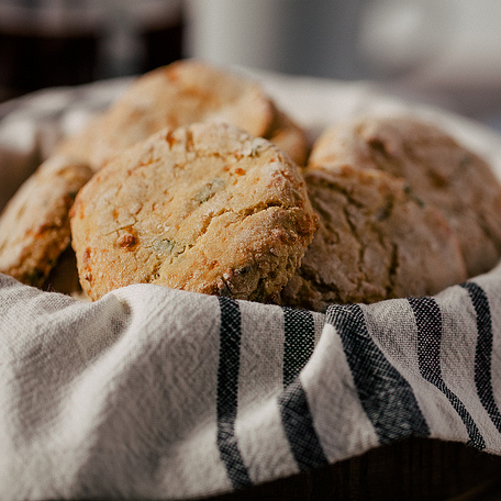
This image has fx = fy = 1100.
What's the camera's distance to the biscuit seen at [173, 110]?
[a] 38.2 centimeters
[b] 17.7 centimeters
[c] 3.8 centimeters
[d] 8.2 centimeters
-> a
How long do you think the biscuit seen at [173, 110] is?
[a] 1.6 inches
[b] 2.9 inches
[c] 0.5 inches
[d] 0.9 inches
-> b
